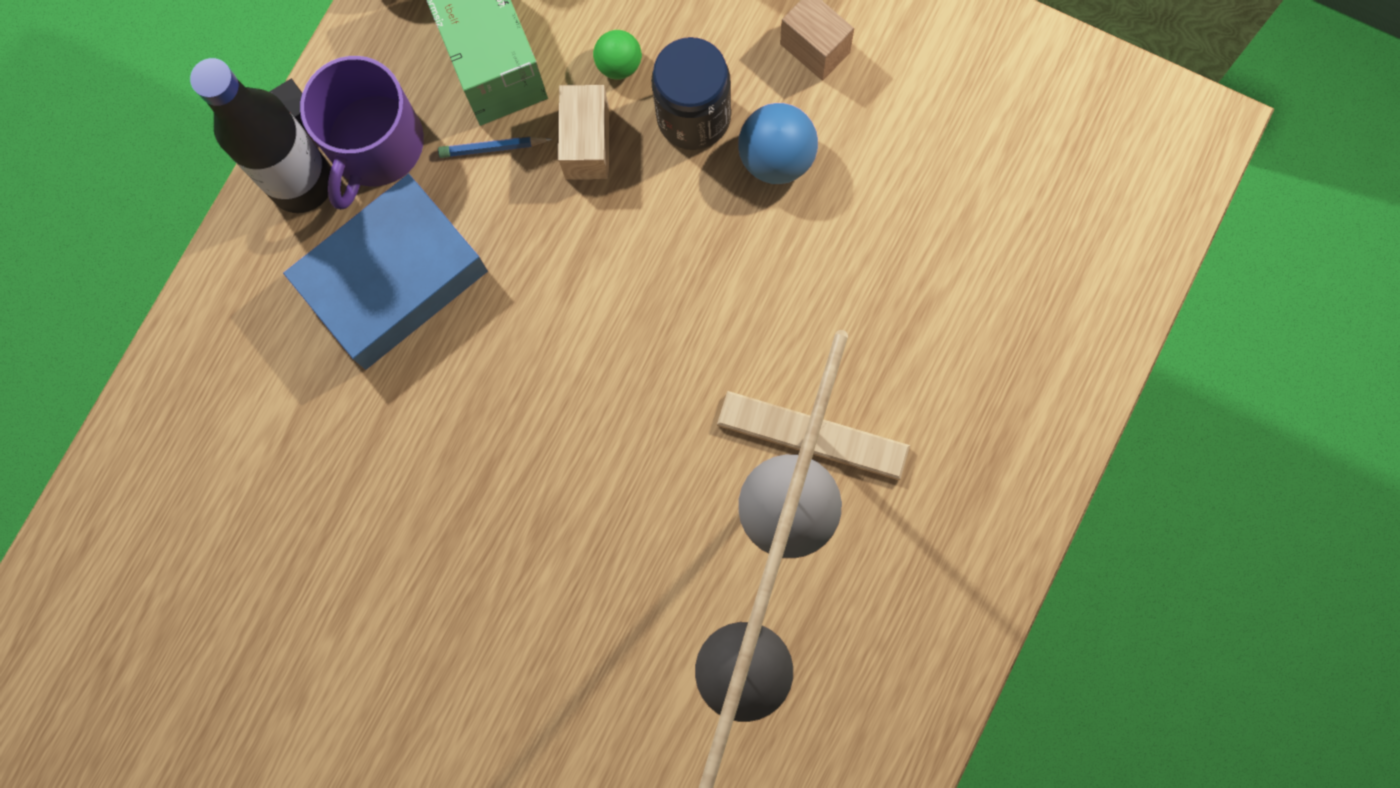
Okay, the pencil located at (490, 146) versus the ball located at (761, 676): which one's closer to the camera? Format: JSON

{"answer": "ball"}

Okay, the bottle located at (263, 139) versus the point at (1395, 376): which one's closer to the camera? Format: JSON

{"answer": "bottle located at (263, 139)"}

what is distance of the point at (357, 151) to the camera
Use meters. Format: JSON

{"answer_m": 1.26}

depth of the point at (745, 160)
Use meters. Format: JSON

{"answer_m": 1.29}

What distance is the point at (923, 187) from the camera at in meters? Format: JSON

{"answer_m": 1.33}

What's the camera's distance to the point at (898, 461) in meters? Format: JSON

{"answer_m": 1.27}

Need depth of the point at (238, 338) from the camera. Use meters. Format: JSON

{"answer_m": 1.32}

